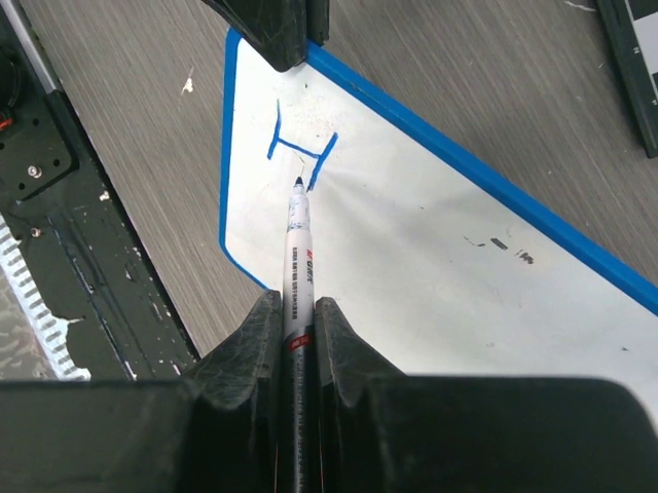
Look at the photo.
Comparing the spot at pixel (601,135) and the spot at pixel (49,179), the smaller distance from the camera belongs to the spot at pixel (601,135).
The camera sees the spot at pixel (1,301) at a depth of 15.3 inches.
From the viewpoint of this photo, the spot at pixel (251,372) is 3.3 inches away.
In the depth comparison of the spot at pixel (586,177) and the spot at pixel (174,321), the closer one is the spot at pixel (586,177).
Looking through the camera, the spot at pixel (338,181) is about 7.6 inches away.
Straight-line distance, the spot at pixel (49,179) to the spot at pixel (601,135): 17.0 inches.
